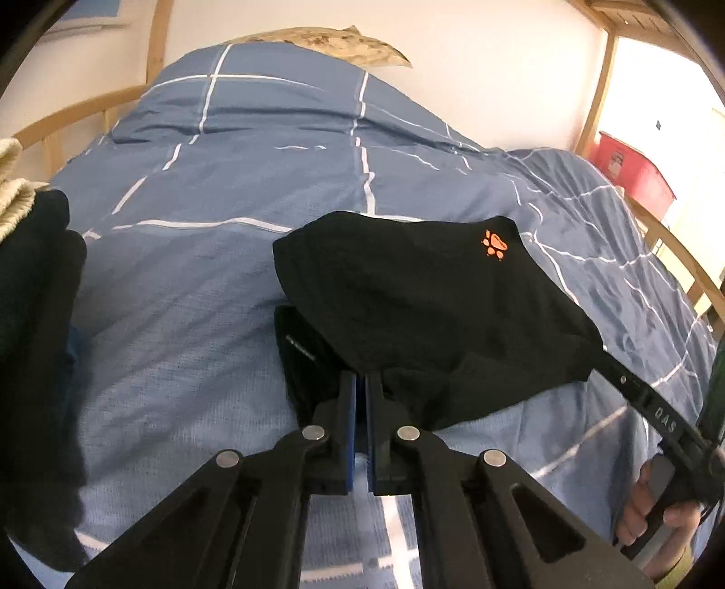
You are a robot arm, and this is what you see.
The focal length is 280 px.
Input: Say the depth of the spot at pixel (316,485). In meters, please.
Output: Around 0.065 m.
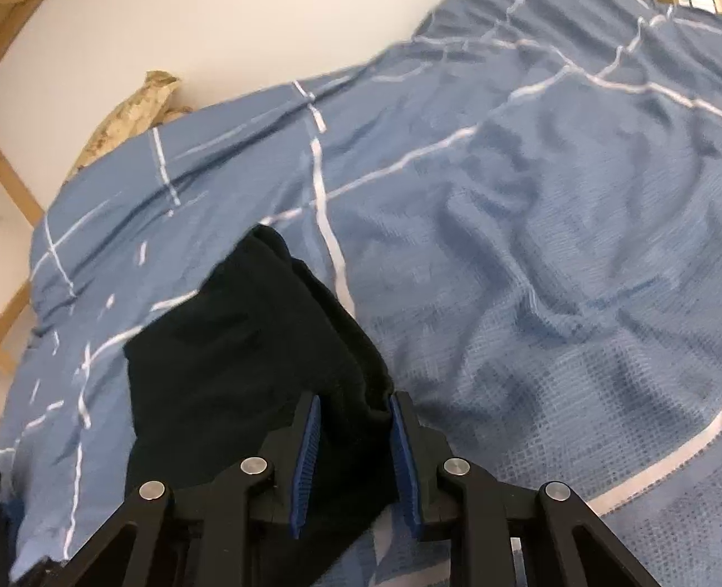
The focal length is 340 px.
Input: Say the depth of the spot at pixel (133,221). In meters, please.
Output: Around 0.567 m.
